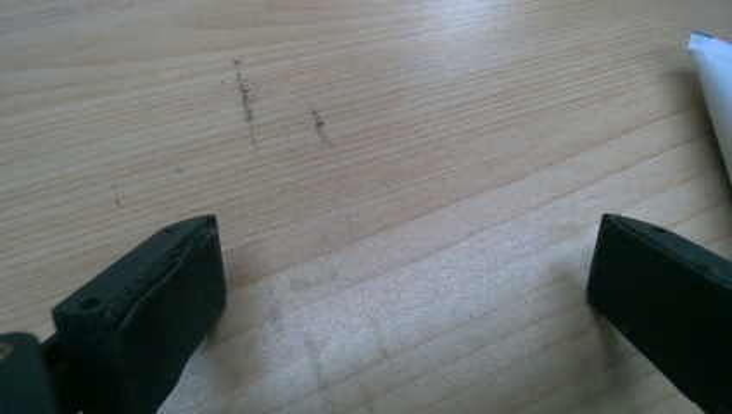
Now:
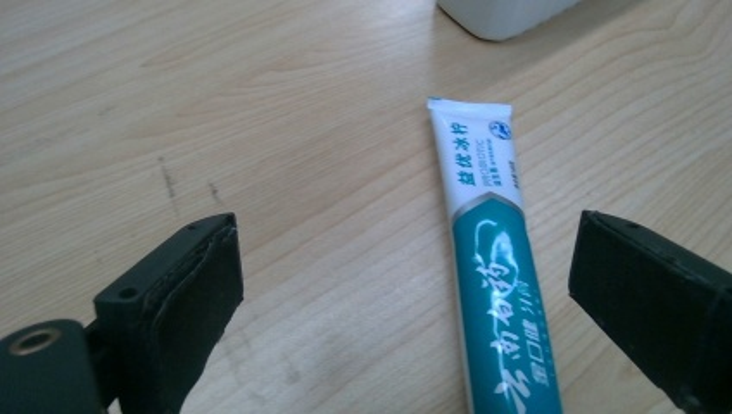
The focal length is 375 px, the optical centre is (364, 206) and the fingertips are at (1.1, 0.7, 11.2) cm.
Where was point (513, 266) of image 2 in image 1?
out of view
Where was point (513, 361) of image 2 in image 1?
out of view
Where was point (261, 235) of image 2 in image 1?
[395, 205]
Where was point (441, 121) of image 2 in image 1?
[716, 67]
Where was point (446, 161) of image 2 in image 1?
out of view
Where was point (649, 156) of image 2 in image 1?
out of view
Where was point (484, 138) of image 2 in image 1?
out of view
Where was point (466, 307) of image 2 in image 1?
out of view
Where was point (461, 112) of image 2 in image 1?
out of view
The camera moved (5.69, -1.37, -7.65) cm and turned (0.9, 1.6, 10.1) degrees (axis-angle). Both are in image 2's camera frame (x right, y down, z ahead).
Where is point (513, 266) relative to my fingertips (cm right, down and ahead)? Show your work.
Match in image 1: out of view, so can't triangulate
Depth by eye ≈ 14.7 cm
Right of the camera = (x - centre x) · depth / focal length = (513 - 364) · 14.7 / 375 = 5.8 cm
Down from the camera = (y - centre y) · depth / focal length = (266 - 206) · 14.7 / 375 = 2.4 cm
Offset = (right, down, depth) - fingertips = (5.8, 2.4, 14.7) - (1.1, 0.7, 11.2) = (4.7, 1.7, 3.5) cm
Would the fingertips close on that exact spot? no
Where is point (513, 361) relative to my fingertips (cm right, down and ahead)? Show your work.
Match in image 1: out of view, so can't triangulate
Depth by eye ≈ 12.9 cm
Right of the camera = (x - centre x) · depth / focal length = (513 - 364) · 12.9 / 375 = 5.1 cm
Down from the camera = (y - centre y) · depth / focal length = (361 - 206) · 12.9 / 375 = 5.3 cm
Offset = (right, down, depth) - fingertips = (5.1, 5.3, 12.9) - (1.1, 0.7, 11.2) = (4.0, 4.6, 1.7) cm
Would the fingertips close on that exact spot? no
